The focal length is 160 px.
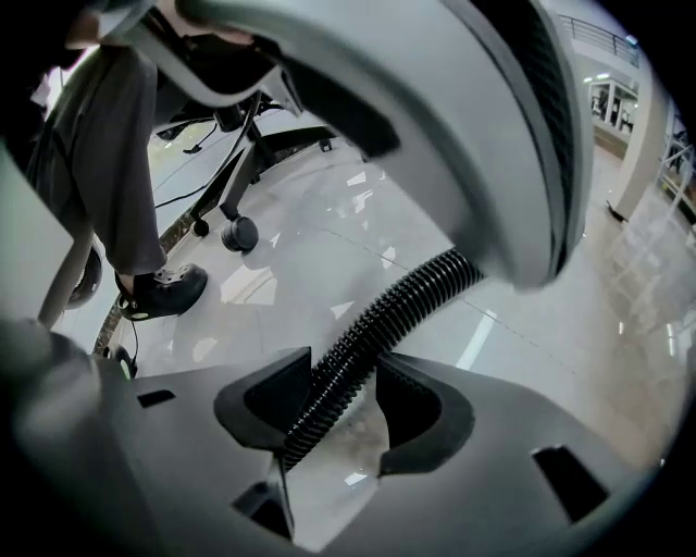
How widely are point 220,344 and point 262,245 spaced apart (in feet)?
0.647

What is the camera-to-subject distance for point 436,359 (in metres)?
0.119

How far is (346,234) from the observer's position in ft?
0.835

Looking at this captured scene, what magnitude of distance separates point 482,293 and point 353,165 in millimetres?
506

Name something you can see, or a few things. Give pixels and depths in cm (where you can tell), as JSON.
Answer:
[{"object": "chair caster", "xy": [239, 235], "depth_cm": 27.4}, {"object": "pale column", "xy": [636, 163]}]

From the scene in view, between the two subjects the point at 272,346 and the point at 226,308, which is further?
the point at 226,308

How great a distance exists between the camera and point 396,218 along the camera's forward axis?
249 mm

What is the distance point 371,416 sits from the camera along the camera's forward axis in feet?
0.345

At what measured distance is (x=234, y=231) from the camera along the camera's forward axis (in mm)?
267

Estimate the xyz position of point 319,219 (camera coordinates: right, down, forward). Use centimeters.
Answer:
(-4.9, -10.4, 30.7)

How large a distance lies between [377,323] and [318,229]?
0.749ft

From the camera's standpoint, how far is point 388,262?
0.197 m

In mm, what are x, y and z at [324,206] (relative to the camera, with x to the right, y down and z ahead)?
(-43, -144, 337)

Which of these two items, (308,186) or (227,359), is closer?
(227,359)

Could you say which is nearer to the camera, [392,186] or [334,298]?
[334,298]

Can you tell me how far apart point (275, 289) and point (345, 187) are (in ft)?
0.967

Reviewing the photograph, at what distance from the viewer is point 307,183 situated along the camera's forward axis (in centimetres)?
47.3

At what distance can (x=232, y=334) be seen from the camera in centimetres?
19.2
